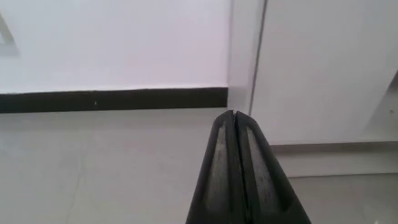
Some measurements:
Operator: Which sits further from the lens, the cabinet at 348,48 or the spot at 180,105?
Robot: The spot at 180,105.
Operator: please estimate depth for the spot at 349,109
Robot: 0.536 meters.
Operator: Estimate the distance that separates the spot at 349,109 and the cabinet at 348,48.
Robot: 0.137 meters.
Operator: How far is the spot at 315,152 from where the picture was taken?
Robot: 0.707 meters.
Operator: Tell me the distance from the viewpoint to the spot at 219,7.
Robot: 0.668 meters.
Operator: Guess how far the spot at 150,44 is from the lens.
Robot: 0.720 meters.
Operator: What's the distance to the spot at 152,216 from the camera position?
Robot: 0.624 meters.
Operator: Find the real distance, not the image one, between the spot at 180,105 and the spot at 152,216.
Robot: 0.322 meters.
